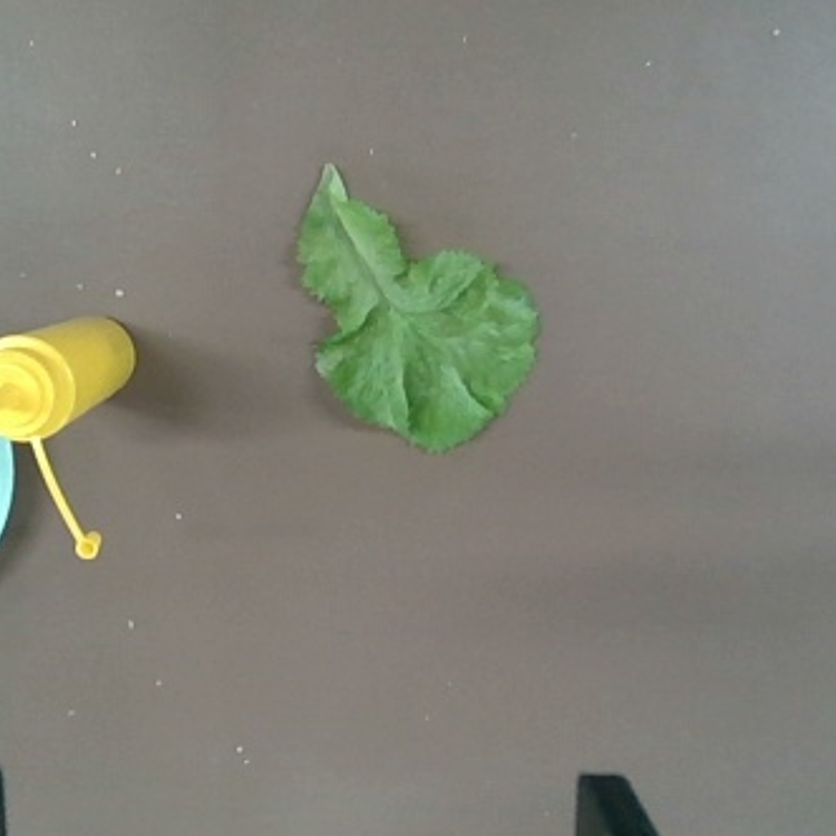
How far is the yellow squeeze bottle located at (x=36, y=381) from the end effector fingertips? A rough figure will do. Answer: 30 cm.
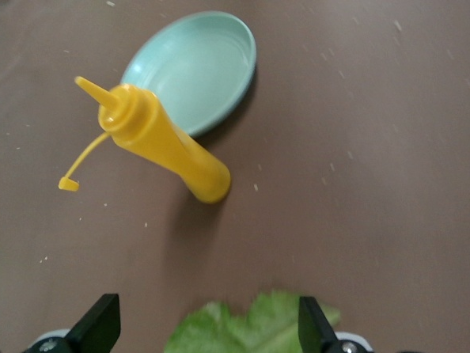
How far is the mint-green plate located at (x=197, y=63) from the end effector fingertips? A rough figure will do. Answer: 34 cm.
